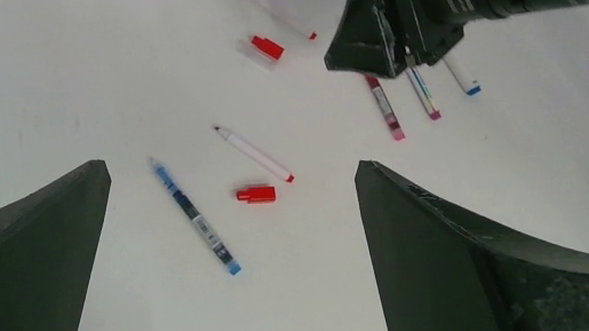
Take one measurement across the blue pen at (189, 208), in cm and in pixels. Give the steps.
True size ≈ 12.3 cm
Edge pixels: (152, 159), (237, 273)
Apparent size = √((237 − 152)² + (273 − 159)²) = 142 px
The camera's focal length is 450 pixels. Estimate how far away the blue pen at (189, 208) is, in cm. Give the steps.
Depth = focal length × true size / apparent size = 450 × 12.3 / 142 = 39.0 cm
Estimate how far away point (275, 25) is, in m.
0.475
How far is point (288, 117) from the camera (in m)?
0.439
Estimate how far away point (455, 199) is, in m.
0.437
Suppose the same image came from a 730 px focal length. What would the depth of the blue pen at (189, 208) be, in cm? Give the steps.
Depth = focal length × true size / apparent size = 730 × 12.3 / 142 = 63.2 cm
